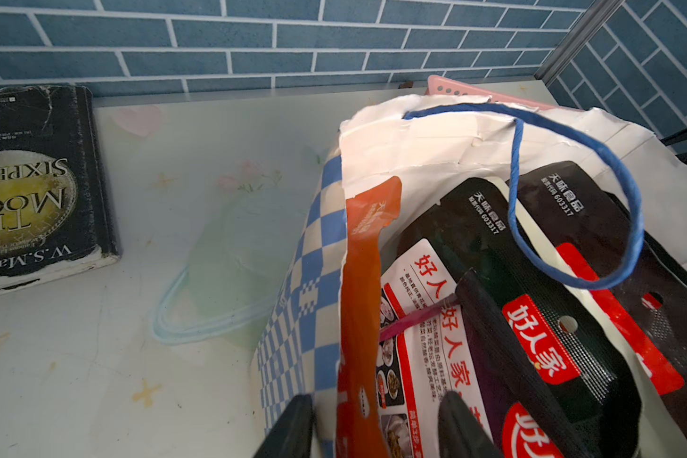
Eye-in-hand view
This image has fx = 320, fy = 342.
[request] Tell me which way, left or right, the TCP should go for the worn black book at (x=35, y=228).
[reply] Left
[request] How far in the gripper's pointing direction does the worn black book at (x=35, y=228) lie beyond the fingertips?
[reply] 8.0 inches
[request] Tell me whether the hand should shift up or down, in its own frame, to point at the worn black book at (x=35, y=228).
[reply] Down
